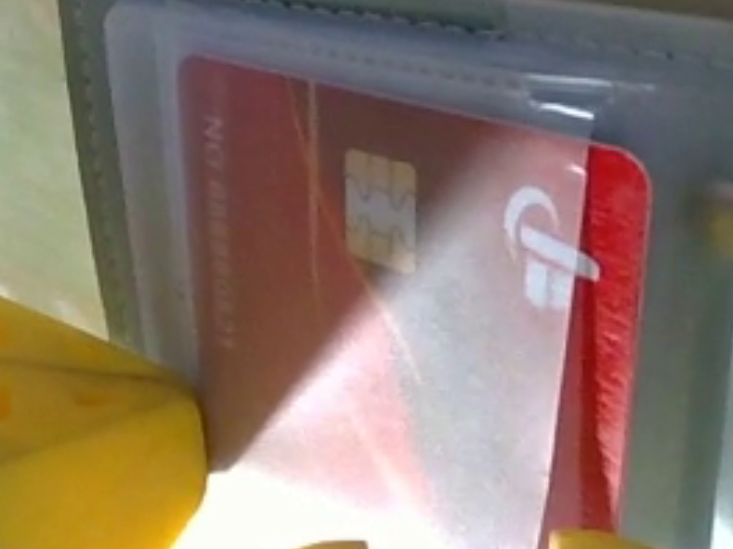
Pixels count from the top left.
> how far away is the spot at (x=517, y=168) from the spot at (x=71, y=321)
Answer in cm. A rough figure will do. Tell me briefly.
Just about 9cm.
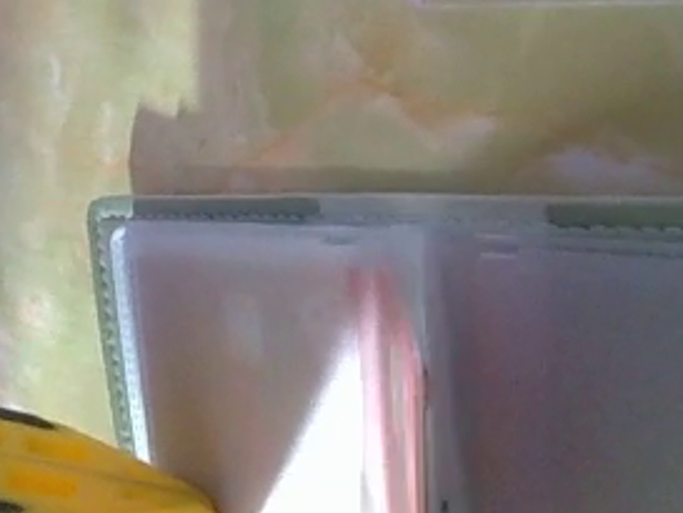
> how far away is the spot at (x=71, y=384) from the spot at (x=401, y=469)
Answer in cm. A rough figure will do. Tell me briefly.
Just about 11cm.
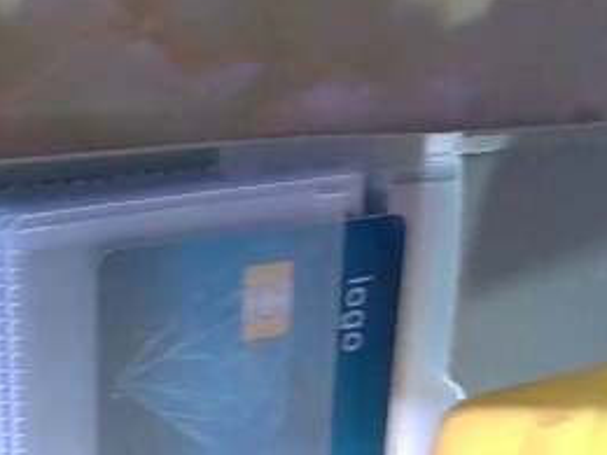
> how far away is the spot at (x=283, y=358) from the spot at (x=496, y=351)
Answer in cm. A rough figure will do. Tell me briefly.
Just about 5cm.
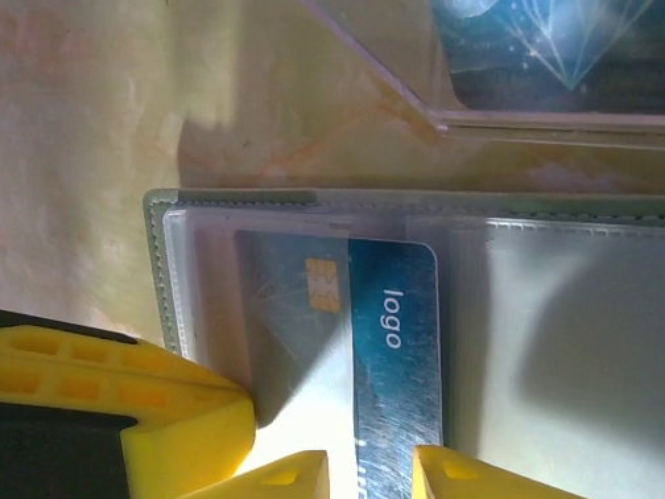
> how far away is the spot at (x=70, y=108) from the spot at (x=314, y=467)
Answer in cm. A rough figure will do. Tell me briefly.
Just about 15cm.
